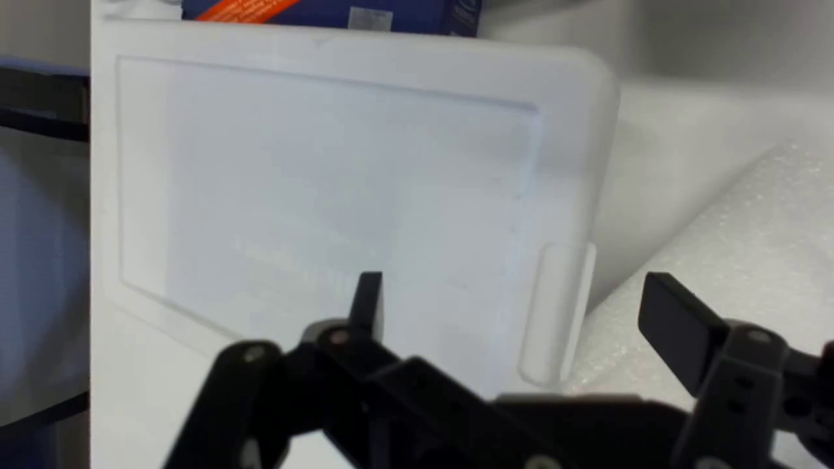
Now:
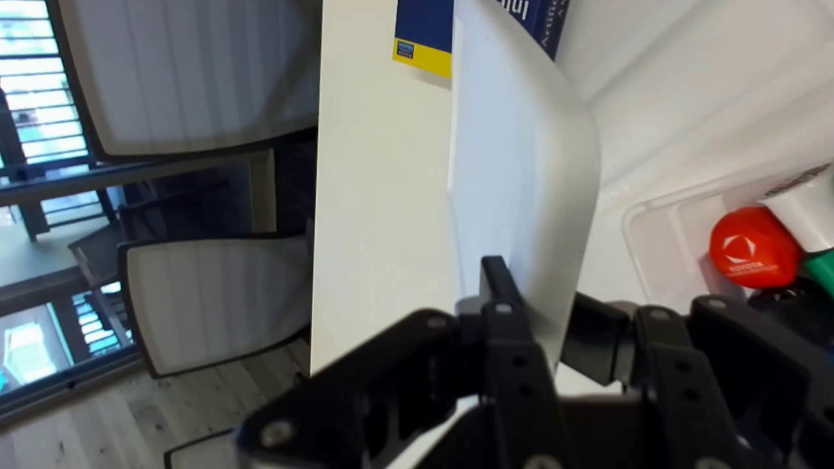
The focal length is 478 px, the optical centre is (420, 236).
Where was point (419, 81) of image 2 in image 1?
hidden
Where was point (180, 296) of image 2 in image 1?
out of view
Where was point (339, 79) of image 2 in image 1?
[119, 355]
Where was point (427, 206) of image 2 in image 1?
out of view
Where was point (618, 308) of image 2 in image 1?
on the gripper
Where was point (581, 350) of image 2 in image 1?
on the gripper
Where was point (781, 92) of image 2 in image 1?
out of view
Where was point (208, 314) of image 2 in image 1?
out of view
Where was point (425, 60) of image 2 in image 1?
hidden
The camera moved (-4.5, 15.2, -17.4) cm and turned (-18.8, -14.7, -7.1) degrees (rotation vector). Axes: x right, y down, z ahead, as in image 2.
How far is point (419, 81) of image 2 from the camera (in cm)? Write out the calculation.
Same point in image 1: hidden, so can't triangulate
Depth by eye: about 58.5 cm
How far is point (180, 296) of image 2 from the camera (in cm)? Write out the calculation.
Same point in image 1: out of view, so can't triangulate
Depth by eye: about 111.6 cm
